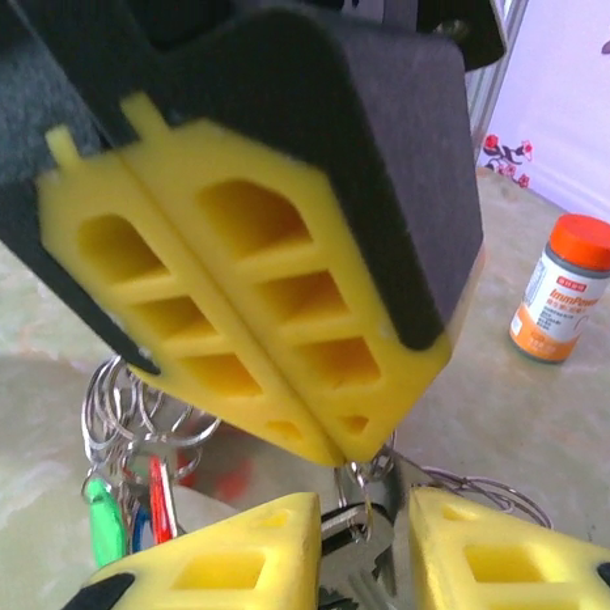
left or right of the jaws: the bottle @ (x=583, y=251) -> Right.
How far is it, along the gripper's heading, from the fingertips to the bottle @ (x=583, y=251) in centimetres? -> Approximately 26.9 cm.
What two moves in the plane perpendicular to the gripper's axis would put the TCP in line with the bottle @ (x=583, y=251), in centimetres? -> Right 15.6 cm, down 3.6 cm.
